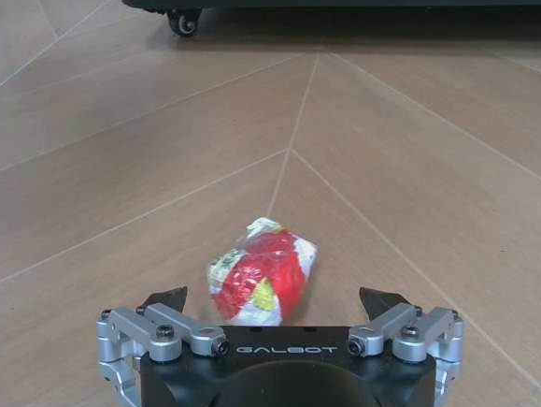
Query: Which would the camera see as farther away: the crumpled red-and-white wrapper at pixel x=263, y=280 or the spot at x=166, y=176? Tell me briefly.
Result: The spot at x=166, y=176, by depth.
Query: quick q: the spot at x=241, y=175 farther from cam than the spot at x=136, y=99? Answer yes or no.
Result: no
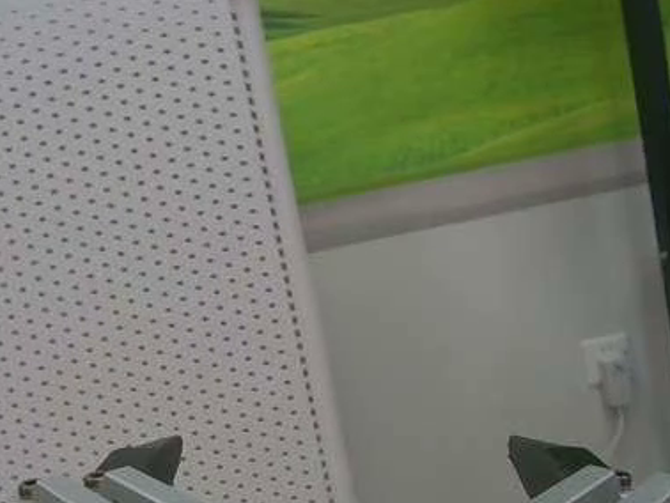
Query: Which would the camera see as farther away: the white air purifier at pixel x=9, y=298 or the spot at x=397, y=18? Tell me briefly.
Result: The spot at x=397, y=18, by depth.
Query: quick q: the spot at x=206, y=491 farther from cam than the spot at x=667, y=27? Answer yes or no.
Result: no
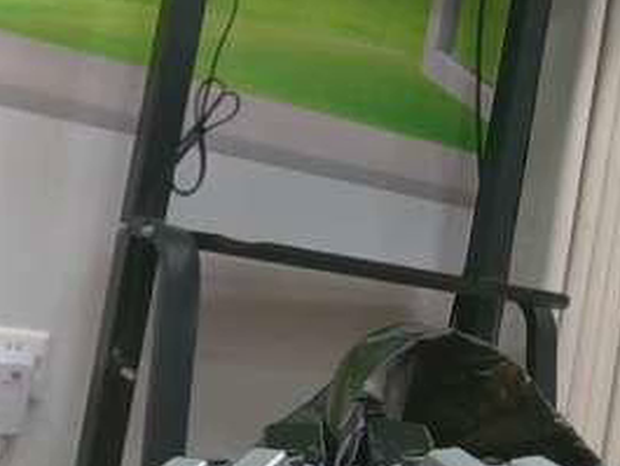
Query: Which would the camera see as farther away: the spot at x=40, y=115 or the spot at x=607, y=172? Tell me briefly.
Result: The spot at x=607, y=172, by depth.
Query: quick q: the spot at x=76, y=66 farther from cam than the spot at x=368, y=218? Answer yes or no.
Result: no
